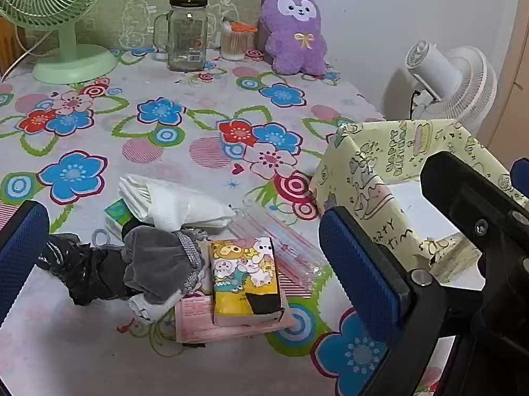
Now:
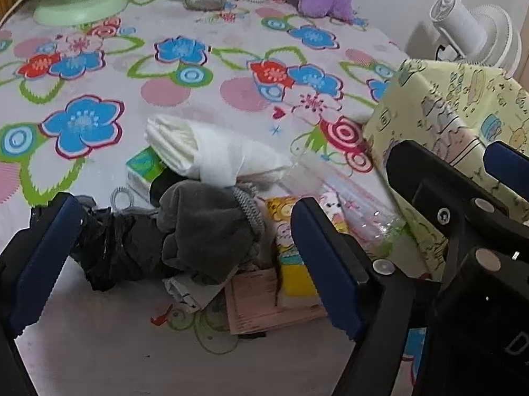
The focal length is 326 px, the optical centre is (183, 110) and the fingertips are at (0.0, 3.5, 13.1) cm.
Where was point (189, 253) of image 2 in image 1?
[141, 277]
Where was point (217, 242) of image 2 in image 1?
[162, 270]
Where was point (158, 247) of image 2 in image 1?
[121, 273]
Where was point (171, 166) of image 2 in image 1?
[135, 214]
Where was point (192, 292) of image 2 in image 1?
[147, 308]
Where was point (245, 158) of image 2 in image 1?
[190, 210]
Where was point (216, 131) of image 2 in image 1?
[168, 188]
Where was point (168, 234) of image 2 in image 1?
[128, 264]
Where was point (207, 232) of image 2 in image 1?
[155, 263]
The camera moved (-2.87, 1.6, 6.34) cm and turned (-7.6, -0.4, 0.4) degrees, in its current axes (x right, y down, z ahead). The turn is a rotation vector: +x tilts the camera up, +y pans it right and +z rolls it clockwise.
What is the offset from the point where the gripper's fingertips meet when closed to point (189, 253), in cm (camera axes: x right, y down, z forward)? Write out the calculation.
In image 1: (141, 277)
Lens distortion: too large to triangulate
Depth ≈ 14.8 cm
Right of the camera ≈ 0.3 cm
Down from the camera ≈ 6.9 cm
From the fingertips = (right, down, depth) - fingertips = (0.3, 6.9, 14.8) - (0.0, 3.5, 13.1) = (0.3, 3.4, 1.7) cm
Between the fingers? no
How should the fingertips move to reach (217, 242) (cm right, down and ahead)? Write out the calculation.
In image 1: (162, 270)
Lens distortion: too large to triangulate
Depth ≈ 15.3 cm
Right of the camera ≈ 1.7 cm
Down from the camera ≈ 6.6 cm
From the fingertips = (right, down, depth) - fingertips = (1.7, 6.6, 15.3) - (0.0, 3.5, 13.1) = (1.7, 3.1, 2.2) cm
Between the fingers? no
